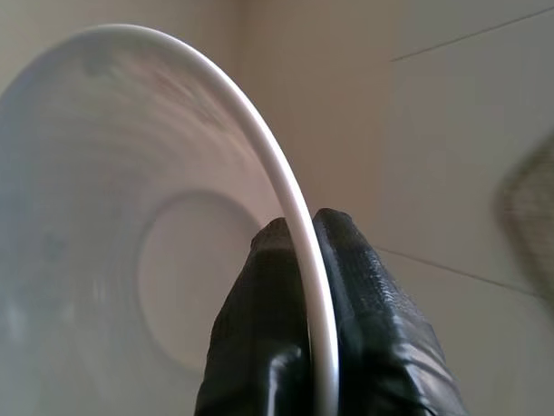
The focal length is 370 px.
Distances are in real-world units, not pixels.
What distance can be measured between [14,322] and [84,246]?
0.112ft

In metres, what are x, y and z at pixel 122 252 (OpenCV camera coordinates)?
(-0.059, 0.017, 0.140)

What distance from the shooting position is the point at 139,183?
0.131 meters

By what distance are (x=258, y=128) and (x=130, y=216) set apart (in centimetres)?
9.0

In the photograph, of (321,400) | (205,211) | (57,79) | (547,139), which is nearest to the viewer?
(321,400)

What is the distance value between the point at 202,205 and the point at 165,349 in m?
0.056

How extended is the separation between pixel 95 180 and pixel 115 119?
0.085ft

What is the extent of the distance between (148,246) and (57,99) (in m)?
0.059

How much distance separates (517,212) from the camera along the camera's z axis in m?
0.341

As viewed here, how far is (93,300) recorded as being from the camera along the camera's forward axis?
5.46 inches

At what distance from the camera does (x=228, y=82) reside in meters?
0.068

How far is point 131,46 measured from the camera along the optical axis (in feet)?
0.281

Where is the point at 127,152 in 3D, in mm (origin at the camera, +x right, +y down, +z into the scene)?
(-51, -19, 124)

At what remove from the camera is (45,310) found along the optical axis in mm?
132

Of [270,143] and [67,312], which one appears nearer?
[270,143]

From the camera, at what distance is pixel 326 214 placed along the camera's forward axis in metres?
0.081

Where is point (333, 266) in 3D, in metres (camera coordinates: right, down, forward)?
(0.010, 0.010, 0.064)

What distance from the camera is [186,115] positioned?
107 mm

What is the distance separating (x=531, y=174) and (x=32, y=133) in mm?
379

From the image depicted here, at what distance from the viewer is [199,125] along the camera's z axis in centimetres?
10.8

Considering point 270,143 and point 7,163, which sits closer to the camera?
point 270,143

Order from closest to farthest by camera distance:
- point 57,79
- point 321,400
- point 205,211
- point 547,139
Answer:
point 321,400 → point 57,79 → point 205,211 → point 547,139

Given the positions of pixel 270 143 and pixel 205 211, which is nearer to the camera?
pixel 270 143
